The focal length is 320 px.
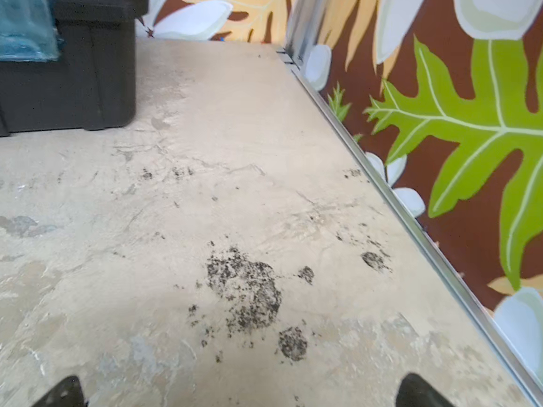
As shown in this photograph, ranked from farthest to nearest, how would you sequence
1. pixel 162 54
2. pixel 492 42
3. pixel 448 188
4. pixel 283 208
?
1. pixel 162 54
2. pixel 448 188
3. pixel 492 42
4. pixel 283 208

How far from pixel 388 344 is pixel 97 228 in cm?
20.9

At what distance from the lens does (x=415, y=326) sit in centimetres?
23.1

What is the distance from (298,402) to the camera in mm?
177

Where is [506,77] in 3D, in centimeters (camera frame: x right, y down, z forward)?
(19.1, -9.6, 28.6)

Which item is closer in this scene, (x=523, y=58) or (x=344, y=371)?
(x=344, y=371)

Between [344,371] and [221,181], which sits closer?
[344,371]

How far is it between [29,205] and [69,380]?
17.2 cm

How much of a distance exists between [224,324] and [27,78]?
0.208 meters

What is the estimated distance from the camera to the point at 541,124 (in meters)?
0.268

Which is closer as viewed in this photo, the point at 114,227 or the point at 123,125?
the point at 114,227

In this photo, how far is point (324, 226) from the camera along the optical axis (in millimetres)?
267

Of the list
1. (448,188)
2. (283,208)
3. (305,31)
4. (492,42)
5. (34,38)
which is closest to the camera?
(34,38)

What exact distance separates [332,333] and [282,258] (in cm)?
5.8

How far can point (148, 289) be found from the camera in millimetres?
191

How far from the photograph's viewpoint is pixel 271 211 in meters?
0.262

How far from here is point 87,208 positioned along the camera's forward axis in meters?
0.214

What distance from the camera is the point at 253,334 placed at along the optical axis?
19.3 cm

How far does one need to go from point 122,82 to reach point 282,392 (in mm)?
235

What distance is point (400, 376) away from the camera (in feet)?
0.669

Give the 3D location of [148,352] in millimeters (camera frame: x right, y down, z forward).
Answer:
(-70, 78, 169)

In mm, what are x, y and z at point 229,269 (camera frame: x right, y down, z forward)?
(-30, 43, 217)

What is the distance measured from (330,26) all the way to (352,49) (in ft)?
0.218
